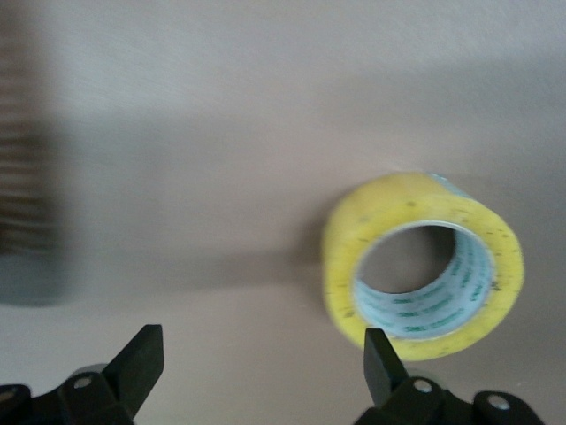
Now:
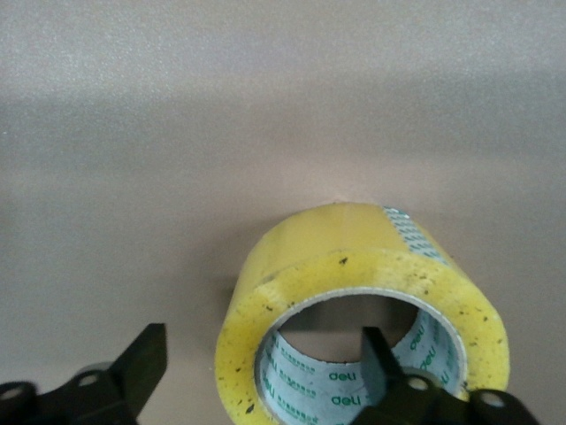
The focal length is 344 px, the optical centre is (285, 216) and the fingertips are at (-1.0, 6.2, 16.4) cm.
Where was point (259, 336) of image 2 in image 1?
[358, 260]
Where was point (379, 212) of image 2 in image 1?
[426, 175]
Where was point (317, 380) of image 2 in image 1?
[385, 303]
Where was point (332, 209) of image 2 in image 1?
[393, 176]
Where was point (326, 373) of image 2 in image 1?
[391, 299]
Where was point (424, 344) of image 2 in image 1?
[462, 269]
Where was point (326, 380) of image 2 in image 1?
[392, 303]
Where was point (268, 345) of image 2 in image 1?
[360, 271]
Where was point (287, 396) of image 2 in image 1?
[370, 309]
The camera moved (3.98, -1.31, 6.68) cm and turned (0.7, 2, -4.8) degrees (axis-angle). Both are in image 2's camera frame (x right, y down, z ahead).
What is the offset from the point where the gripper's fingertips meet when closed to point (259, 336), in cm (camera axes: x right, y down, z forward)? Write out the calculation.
Match in image 1: (358, 260)
Lens distortion: small
With the camera's turn undone = (358, 260) rotated by (-0.7, -2, 4.8) degrees = (342, 269)
Parallax in x = 342 − 259 = 83 px
Pixels from centre = 342 − 285 = 57 px
Depth = (focal length × move right − pixels from centre × move ahead) / parallax = (344 × 3.98 − 57 × 6.68) / 83 = (1369.12 − 380.76) / 83 = 988.36 / 83 = 11.9 cm
Right of the camera = (x − centre x) × depth / focal length = (259 − 285) × 11.9 / 344 = -0.9 cm
Down from the camera = (y − centre y) × depth / focal length = (336 − 216) × 11.9 / 344 = 4.2 cm
From the fingertips = (right, down, depth) − fingertips = (-0.9, 4.2, 11.9) − (-1.0, 6.2, 16.4) = (0.1, -2.0, -4.5) cm
Would the fingertips close on that exact spot? no
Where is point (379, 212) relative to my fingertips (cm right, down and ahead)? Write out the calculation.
Match in image 1: (426, 175)
Lens distortion: small
With the camera's turn undone = (426, 175) rotated by (-0.7, -2, 4.8) degrees = (415, 191)
Parallax in x = 415 − 379 = 36 px
Pixels from centre = 415 − 285 = 130 px
Depth = (focal length × move right − pixels from centre × move ahead) / parallax = (344 × 3.98 − 130 × 6.68) / 36 = (1369.12 − 868.4) / 36 = 500.72 / 36 = 13.9 cm
Right of the camera = (x − centre x) × depth / focal length = (379 − 285) × 13.9 / 344 = 3.8 cm
Down from the camera = (y − centre y) × depth / focal length = (212 − 216) × 13.9 / 344 = -0.2 cm
From the fingertips = (right, down, depth) − fingertips = (3.8, -0.2, 13.9) − (-1.0, 6.2, 16.4) = (4.8, -6.4, -2.5) cm
Would the fingertips close on that exact spot? no
